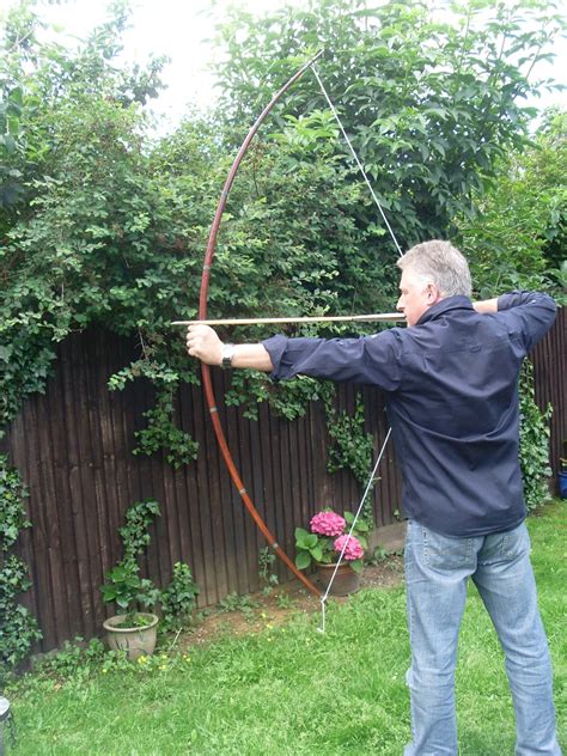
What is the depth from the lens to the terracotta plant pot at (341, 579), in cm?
472.3
